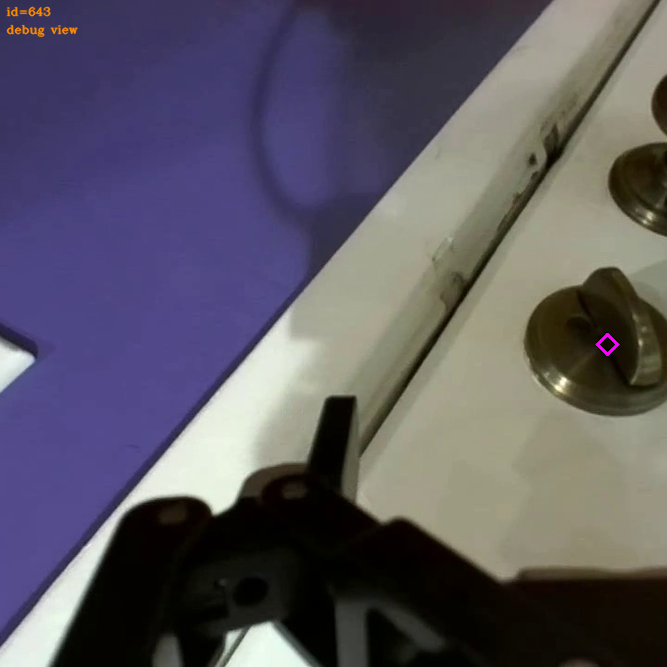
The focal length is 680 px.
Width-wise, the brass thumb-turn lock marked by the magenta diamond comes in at 6.1 centimeters.
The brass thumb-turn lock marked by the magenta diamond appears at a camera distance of 26.2 centimeters.
